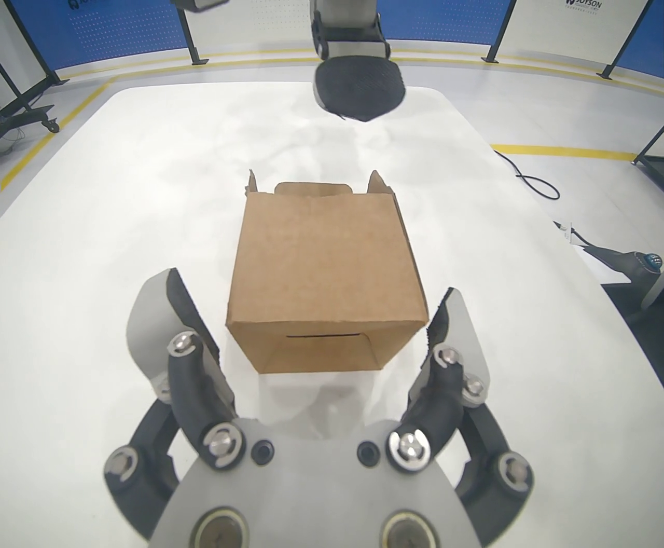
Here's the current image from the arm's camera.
3D dist the surface at (357, 424) to the carton at (322, 264) (meters) ... 0.10
the carton at (322, 264) depth estimate (meters) ... 0.11
the surface at (562, 83) camera range (meters) ... 2.13
